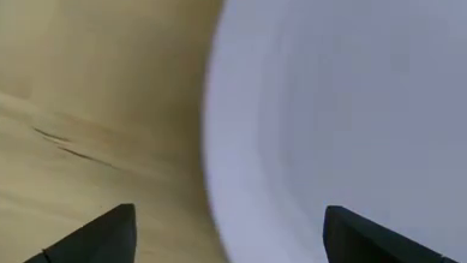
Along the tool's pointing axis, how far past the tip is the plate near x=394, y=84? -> About 7.6cm, forward only.
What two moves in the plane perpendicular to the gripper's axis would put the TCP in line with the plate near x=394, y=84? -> Go 7.5cm right and 2.7cm up.
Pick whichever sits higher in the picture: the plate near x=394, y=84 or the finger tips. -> The plate near x=394, y=84 is higher in the picture.
